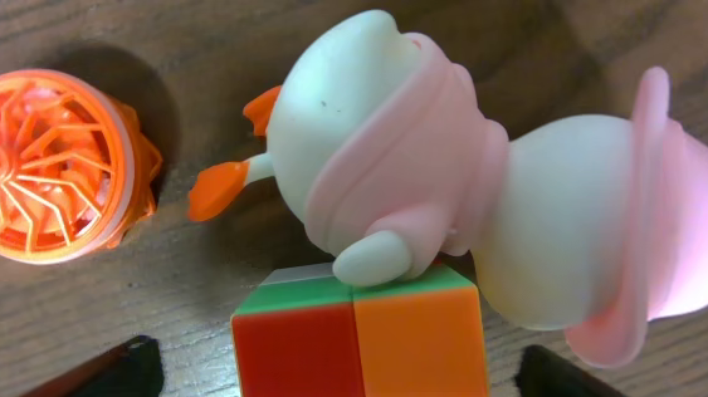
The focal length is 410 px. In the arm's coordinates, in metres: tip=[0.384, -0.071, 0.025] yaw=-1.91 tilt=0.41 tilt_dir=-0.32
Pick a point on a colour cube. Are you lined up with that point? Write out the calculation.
Colour cube: at (361, 358)
Going straight down, the gripper lands at: (336, 374)
Offset right in the picture ~ 0.005 m
Offset up in the picture ~ 0.009 m
Picture right, in the arm's axes = (cos(yaw), sin(yaw)) = (cos(-1.91), sin(-1.91)) = (-0.333, -0.943)
Picture up, in the arm's axes = (-sin(yaw), cos(yaw)) = (0.943, -0.333)
Move = offset right * picture right + offset up * picture up = 0.005 * (-0.333, -0.943) + 0.009 * (0.943, -0.333) = (0.007, -0.008) m
New position = tip + move = (0.384, -0.071) + (0.007, -0.008) = (0.391, -0.079) m
Length of the move = sqrt(0.007**2 + (-0.008)**2) = 0.011 m
Lined up (within 0.02 m)? 0.011 < 0.02, so yes
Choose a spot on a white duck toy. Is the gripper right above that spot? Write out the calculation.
White duck toy: at (590, 207)
Going straight down, the gripper lands at: (336, 374)
Offset right in the picture ~ 0.050 m
Offset up in the picture ~ 0.039 m
Picture right, in the arm's axes = (cos(yaw), sin(yaw)) = (cos(-1.91), sin(-1.91)) = (-0.333, -0.943)
Picture up, in the arm's axes = (-sin(yaw), cos(yaw)) = (0.943, -0.333)
Move = offset right * picture right + offset up * picture up = 0.050 * (-0.333, -0.943) + 0.039 * (0.943, -0.333) = (0.020, -0.060) m
New position = tip + move = (0.384, -0.071) + (0.020, -0.060) = (0.404, -0.131) m
Length of the move = sqrt(0.020**2 + (-0.060)**2) = 0.063 m
Lined up (within 0.02 m)? 0.063 >= 0.02, so no
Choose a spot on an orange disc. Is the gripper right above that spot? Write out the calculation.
Orange disc: at (52, 162)
Going straight down, the gripper lands at: (336, 374)
Offset right in the picture ~ -0.073 m
Offset up in the picture ~ 0.051 m
Picture right, in the arm's axes = (cos(yaw), sin(yaw)) = (cos(-1.91), sin(-1.91)) = (-0.333, -0.943)
Picture up, in the arm's axes = (-sin(yaw), cos(yaw)) = (0.943, -0.333)
Move = offset right * picture right + offset up * picture up = -0.073 * (-0.333, -0.943) + 0.051 * (0.943, -0.333) = (0.072, 0.052) m
New position = tip + move = (0.384, -0.071) + (0.072, 0.052) = (0.456, -0.019) m
Length of the move = sqrt(0.072**2 + 0.052**2) = 0.089 m
Lined up (within 0.02 m)? 0.089 >= 0.02, so no
